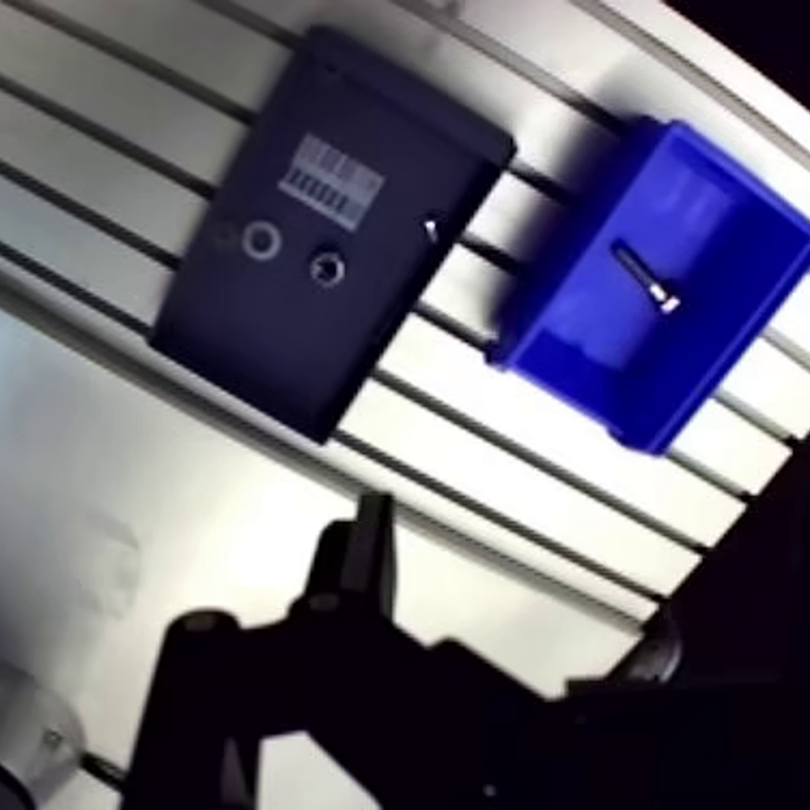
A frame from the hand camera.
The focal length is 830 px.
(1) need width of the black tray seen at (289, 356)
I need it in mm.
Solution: 129 millimeters
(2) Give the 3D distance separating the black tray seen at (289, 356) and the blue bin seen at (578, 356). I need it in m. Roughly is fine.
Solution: 0.17 meters
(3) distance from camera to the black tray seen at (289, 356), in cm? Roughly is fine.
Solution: 49 centimeters
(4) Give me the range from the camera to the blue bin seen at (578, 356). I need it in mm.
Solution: 484 millimeters
